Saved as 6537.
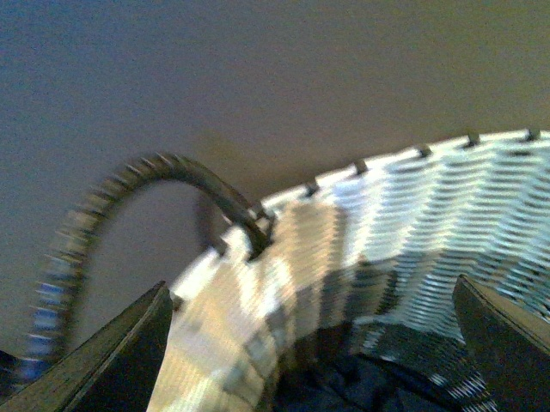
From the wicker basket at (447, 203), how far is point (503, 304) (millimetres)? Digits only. 185
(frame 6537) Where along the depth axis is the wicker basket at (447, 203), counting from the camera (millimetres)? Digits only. 253
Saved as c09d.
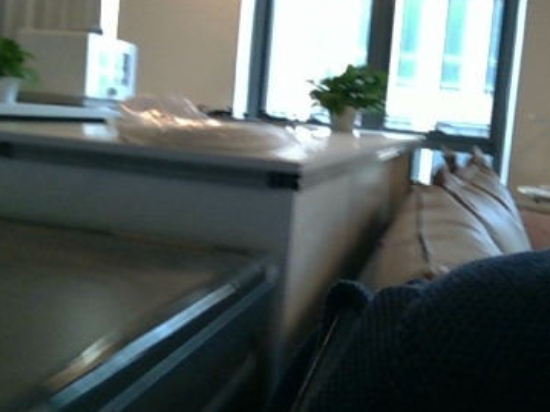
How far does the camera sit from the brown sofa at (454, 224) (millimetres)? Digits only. 909
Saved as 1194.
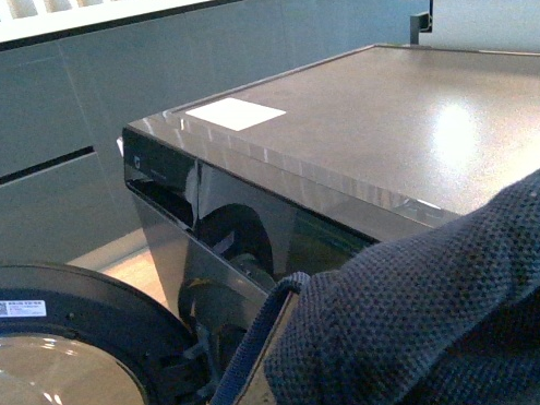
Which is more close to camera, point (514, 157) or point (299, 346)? point (299, 346)
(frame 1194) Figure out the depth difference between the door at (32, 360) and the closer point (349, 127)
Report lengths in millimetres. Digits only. 117
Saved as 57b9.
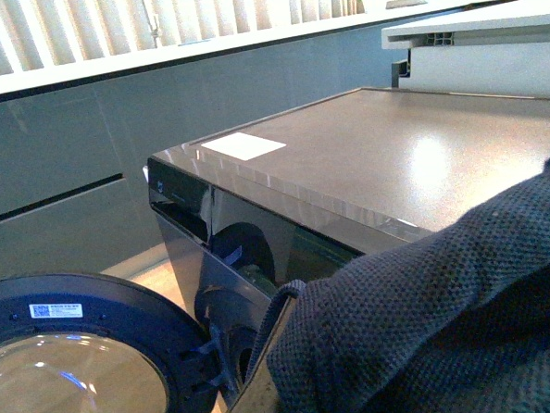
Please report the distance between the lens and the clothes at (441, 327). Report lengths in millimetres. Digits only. 61
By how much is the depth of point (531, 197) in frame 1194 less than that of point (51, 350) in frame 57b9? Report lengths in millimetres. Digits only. 478
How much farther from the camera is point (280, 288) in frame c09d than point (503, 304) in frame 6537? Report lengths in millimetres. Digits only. 659
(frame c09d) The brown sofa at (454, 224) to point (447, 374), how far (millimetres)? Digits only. 879
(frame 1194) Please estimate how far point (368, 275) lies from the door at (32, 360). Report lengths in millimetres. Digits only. 618
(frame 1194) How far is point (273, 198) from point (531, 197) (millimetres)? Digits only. 289
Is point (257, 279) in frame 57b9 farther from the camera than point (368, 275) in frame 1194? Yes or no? Yes
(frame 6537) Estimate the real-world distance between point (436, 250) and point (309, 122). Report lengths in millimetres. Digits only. 162
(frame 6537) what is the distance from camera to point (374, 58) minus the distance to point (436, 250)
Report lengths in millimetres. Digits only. -86
